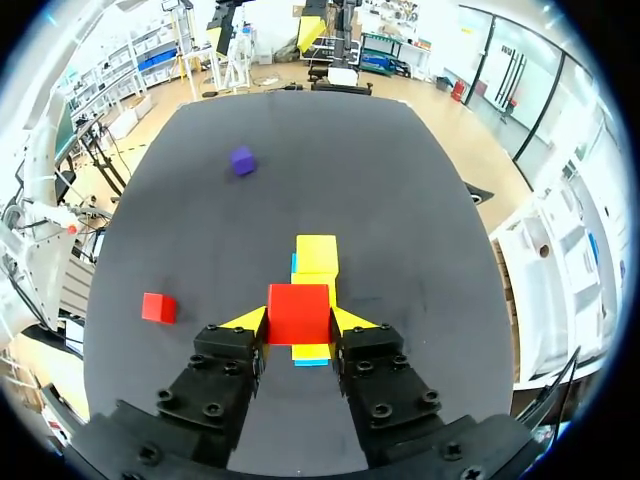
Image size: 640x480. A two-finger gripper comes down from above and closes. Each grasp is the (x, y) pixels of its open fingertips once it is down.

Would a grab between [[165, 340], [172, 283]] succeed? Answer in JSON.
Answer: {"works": true}

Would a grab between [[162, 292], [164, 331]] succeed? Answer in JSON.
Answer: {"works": true}

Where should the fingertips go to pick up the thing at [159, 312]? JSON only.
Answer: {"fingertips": [[141, 305], [189, 316]]}

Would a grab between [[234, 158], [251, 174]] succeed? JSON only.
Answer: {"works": true}

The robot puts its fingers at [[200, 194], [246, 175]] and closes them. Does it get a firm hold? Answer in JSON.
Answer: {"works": false, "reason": "misses"}

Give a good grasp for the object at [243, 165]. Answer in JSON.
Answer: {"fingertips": [[227, 169], [259, 160]]}

